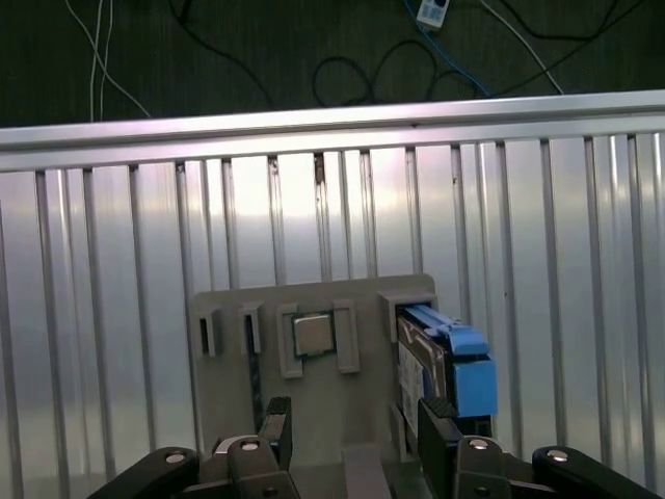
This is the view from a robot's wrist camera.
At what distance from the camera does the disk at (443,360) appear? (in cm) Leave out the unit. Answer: 20.4
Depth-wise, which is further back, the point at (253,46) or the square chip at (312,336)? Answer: point at (253,46)
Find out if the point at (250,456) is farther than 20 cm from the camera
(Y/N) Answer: N
